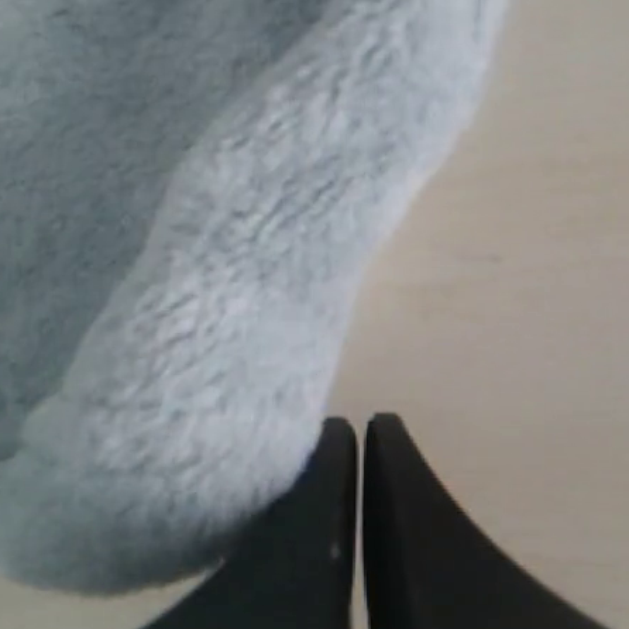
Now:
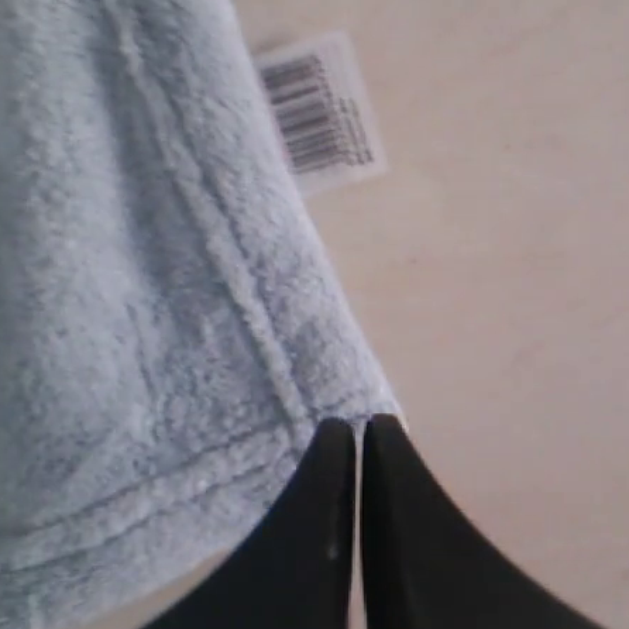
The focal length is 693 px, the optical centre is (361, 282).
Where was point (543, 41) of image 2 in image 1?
out of view
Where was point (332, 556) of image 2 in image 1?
on the gripper
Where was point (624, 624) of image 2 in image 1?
out of view
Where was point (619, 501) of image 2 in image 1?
out of view
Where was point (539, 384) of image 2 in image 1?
out of view
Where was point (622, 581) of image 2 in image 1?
out of view
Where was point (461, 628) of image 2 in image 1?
on the gripper
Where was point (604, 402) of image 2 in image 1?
out of view
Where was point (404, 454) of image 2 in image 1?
on the gripper
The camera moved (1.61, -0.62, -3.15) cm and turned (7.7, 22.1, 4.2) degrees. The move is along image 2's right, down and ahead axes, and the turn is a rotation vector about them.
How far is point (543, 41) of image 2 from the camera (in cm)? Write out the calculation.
Match in image 1: out of view, so can't triangulate
Estimated depth ≈ 15.5 cm
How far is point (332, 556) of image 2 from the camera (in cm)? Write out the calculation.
Match in image 1: it moves with the camera, so can't triangulate
Estimated depth ≈ 7.5 cm
